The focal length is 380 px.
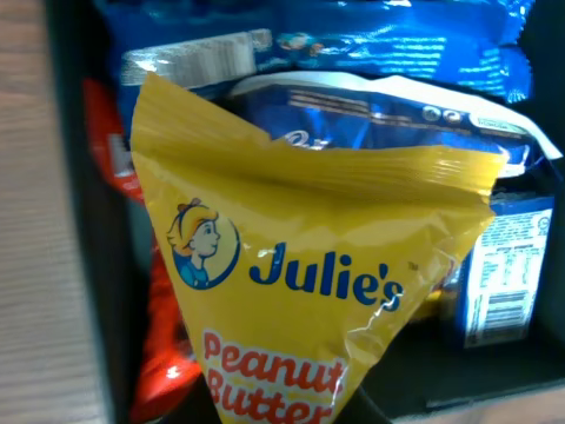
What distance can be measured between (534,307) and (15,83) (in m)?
0.268

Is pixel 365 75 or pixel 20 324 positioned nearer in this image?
pixel 365 75

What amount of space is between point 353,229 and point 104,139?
0.108 metres

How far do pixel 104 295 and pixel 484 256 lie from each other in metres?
0.152

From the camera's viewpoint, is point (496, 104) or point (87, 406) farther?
point (87, 406)

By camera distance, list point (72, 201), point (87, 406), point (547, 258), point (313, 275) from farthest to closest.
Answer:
1. point (87, 406)
2. point (547, 258)
3. point (72, 201)
4. point (313, 275)

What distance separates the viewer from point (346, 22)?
14.1cm

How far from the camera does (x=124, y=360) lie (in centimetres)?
14.4

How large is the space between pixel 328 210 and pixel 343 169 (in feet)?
0.043

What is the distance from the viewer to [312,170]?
8.2 centimetres

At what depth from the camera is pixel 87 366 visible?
19.8 centimetres

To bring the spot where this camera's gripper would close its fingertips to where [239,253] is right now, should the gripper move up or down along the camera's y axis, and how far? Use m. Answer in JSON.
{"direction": "up", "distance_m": 0.026}

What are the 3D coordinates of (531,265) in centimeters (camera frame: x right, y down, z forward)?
(10.9, 2.4, 16.9)

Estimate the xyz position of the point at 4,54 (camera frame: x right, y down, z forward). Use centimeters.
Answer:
(-13.1, -7.4, 17.5)

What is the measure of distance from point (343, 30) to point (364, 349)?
0.119 m

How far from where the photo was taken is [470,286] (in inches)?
6.65

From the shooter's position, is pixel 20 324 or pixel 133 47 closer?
pixel 133 47

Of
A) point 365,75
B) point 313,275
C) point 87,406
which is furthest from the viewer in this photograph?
point 87,406

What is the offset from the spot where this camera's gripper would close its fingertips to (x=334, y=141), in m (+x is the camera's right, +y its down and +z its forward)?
(0.024, -0.062, 0.060)

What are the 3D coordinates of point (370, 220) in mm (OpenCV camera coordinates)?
(16, 2, 72)

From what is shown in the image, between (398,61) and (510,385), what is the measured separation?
0.139 m

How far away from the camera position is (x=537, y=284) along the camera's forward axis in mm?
176

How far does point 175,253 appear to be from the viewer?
7.2 cm

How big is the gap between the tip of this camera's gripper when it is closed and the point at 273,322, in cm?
3.2

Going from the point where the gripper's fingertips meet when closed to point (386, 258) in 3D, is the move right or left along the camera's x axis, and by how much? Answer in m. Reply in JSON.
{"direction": "right", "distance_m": 0.022}

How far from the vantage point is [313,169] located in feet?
0.270

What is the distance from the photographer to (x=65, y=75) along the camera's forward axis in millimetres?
127
